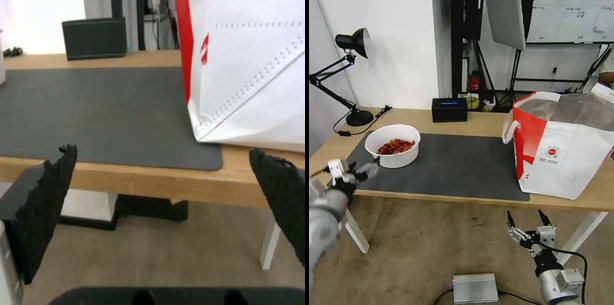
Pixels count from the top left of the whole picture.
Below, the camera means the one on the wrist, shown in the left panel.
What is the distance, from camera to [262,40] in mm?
191

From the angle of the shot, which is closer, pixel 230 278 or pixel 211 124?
pixel 211 124

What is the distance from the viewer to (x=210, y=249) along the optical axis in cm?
122.4

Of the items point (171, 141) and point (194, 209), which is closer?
point (171, 141)

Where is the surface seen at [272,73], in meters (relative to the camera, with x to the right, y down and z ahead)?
(0.112, -0.055, 0.195)

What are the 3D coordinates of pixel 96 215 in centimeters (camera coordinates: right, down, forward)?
(-36.2, 30.7, 132.9)

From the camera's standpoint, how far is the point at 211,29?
0.673 ft

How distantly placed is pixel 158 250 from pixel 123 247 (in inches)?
8.26

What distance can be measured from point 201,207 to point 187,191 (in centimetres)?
129.7

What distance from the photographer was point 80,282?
3.507 feet

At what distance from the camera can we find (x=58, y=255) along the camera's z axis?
46.72 inches

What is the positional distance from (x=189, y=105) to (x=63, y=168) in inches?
7.20

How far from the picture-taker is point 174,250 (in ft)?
3.996

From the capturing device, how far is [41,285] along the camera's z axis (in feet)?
3.464

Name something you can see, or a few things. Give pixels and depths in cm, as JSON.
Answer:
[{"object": "takeout bag", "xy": [276, 72], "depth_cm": 19.3}]

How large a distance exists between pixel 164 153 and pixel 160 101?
0.143 meters

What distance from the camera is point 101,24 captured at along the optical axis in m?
0.680

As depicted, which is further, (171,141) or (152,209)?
(152,209)
